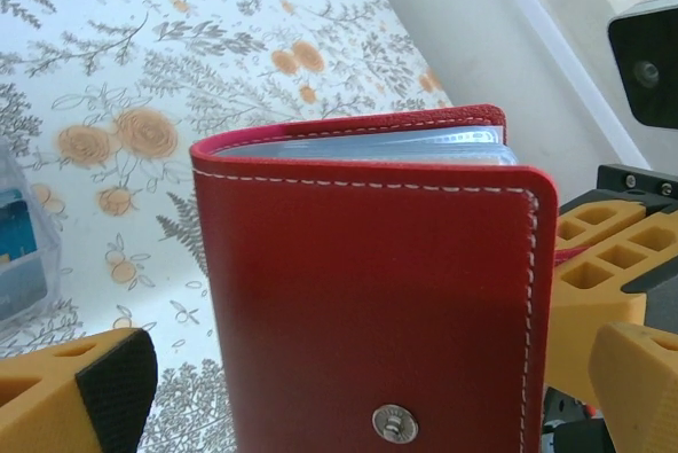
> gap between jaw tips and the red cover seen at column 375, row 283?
Looks like 16 mm.
